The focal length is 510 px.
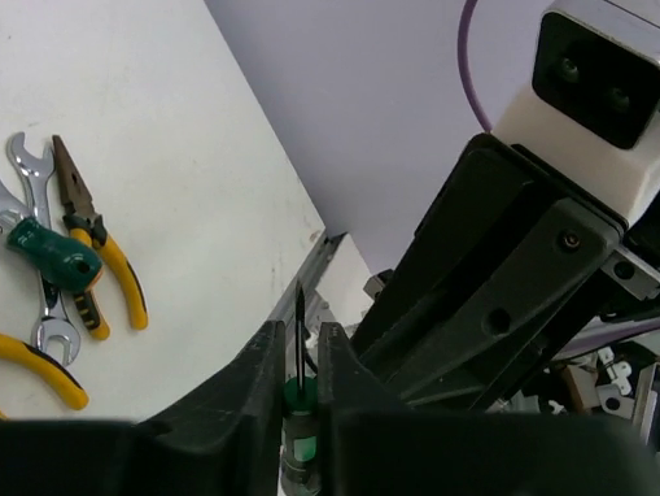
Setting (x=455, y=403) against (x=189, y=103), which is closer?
(x=455, y=403)

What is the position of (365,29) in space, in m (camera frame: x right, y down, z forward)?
(0.048, -0.300, 0.713)

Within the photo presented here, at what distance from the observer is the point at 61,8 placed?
453 millimetres

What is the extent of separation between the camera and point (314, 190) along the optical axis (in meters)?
0.82

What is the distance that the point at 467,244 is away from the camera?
16.8cm

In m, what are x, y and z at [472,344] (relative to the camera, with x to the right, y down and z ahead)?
(0.046, 0.031, 0.161)

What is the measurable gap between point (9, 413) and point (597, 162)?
32.8 cm

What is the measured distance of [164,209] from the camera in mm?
479

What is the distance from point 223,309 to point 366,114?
394 mm

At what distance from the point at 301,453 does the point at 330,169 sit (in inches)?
27.42

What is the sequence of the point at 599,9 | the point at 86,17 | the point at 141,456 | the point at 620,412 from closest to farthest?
1. the point at 141,456
2. the point at 599,9
3. the point at 86,17
4. the point at 620,412

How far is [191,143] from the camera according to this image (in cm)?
55.7

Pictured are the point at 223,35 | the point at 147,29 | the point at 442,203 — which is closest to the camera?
the point at 442,203

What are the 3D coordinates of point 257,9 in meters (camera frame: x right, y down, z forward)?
(-0.103, -0.337, 0.733)

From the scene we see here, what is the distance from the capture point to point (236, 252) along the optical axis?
565 millimetres

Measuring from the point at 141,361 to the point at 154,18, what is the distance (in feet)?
1.30

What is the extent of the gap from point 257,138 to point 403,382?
23.02 inches

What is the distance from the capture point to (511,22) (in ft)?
2.16

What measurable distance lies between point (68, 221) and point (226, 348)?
19.2 cm

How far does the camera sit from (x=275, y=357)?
11.6cm

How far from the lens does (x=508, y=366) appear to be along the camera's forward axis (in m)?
0.18

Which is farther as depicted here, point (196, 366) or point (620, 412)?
point (620, 412)

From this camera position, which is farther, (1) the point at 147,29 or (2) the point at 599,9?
(1) the point at 147,29
